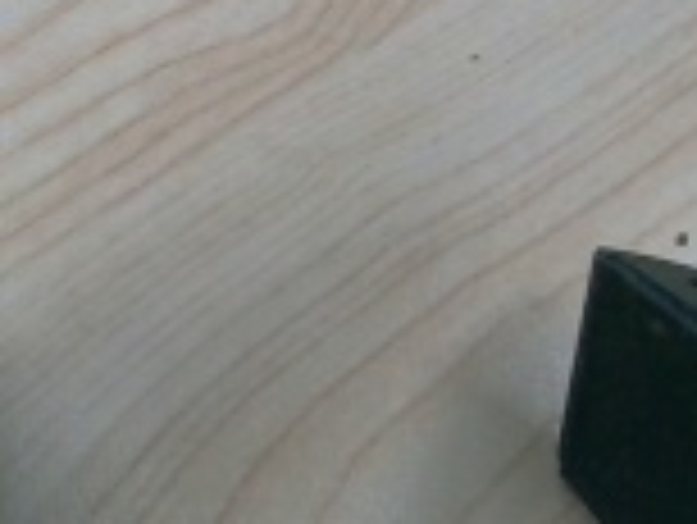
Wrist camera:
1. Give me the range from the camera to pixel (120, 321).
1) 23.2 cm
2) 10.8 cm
2) 10.8 cm
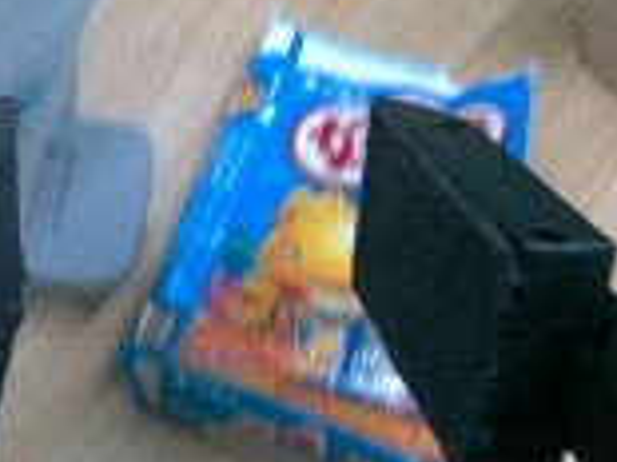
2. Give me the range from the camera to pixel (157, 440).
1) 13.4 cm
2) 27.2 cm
2) 27.2 cm
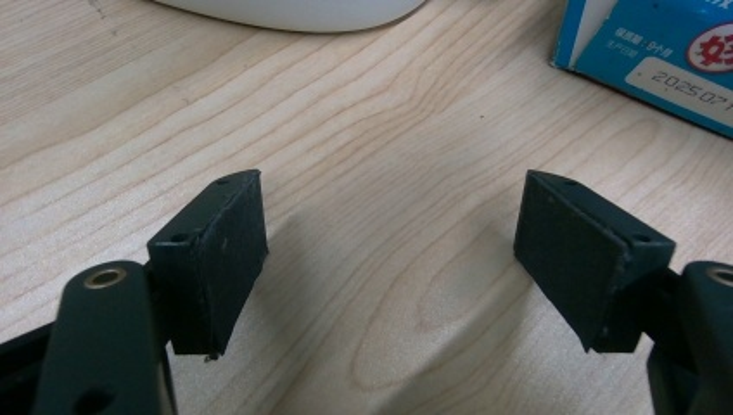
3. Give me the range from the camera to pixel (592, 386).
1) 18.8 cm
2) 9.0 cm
2) 9.0 cm
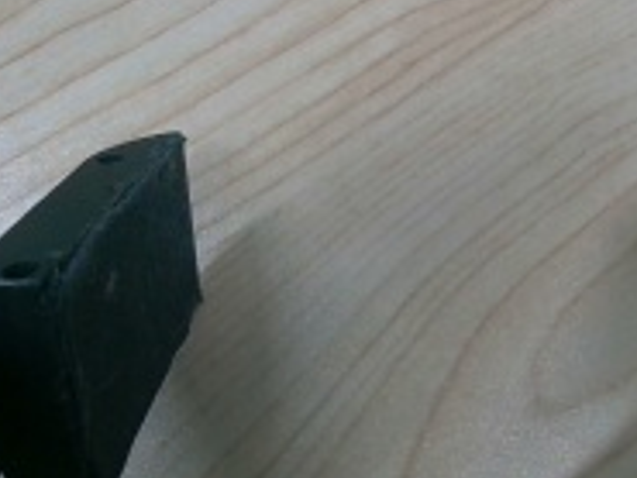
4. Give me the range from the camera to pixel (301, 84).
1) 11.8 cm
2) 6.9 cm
1) 11.8 cm
